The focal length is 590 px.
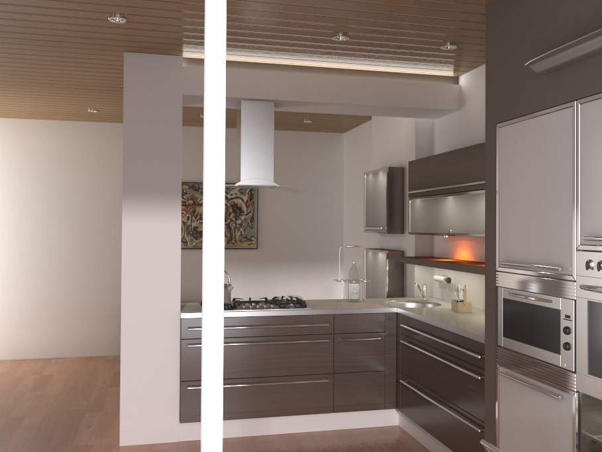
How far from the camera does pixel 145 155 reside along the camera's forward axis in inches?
160

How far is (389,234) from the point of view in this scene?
5648 millimetres

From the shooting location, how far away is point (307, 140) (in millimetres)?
7379

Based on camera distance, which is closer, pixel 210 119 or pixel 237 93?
pixel 210 119

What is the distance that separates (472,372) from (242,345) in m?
1.59

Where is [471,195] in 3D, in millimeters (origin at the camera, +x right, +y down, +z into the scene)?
(1118, -203, 3884)

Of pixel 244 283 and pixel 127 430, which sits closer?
pixel 127 430

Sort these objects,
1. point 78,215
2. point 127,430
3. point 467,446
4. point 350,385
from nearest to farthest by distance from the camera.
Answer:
point 467,446
point 127,430
point 350,385
point 78,215

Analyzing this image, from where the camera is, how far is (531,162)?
9.22ft

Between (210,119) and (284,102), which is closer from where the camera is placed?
(210,119)

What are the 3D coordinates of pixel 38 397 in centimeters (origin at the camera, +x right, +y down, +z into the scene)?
(-229, 150, 514)

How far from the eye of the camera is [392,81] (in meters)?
4.51

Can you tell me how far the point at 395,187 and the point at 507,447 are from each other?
8.94 ft

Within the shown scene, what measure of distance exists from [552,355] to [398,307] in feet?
6.03

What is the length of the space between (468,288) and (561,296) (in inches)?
76.4

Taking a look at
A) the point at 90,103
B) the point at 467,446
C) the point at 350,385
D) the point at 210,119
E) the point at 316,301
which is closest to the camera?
the point at 210,119

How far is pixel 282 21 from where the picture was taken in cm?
342

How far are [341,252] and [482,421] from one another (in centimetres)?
430

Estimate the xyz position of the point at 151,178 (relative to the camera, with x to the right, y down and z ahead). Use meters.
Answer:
(-1.04, -0.33, 4.07)

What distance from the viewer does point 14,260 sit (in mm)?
6563

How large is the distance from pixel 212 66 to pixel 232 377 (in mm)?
3607

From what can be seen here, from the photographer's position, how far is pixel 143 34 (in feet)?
12.0

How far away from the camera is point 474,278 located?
4.43 metres
